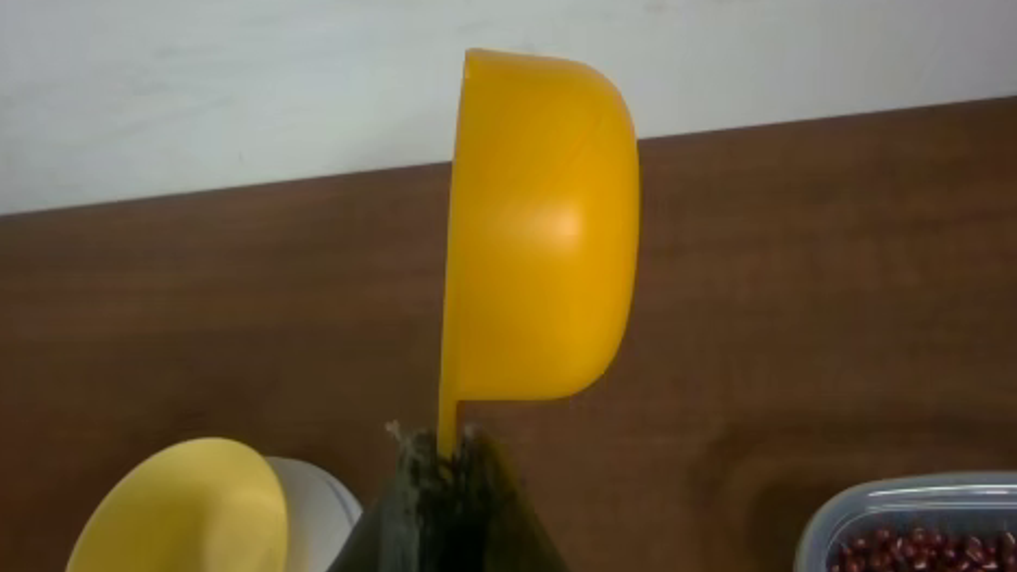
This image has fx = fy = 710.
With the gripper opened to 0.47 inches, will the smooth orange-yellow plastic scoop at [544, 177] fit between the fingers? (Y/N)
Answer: N
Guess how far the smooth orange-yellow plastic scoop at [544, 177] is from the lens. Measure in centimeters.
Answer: 9.8
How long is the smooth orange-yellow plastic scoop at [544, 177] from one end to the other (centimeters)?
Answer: 5.3
